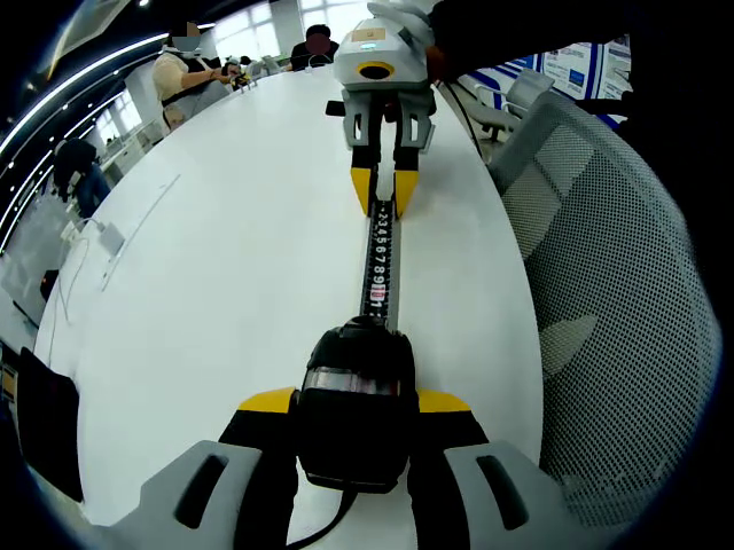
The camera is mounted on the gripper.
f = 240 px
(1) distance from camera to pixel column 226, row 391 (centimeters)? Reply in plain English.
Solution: Maybe 15.7 centimeters.
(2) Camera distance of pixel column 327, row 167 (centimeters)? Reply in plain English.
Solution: I'd estimate 30.6 centimeters.
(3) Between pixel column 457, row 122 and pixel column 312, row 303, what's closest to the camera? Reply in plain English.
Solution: Pixel column 312, row 303 is the nearer one.
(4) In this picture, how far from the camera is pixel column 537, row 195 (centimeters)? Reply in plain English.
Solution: Pixel column 537, row 195 sits about 21.6 centimeters away.
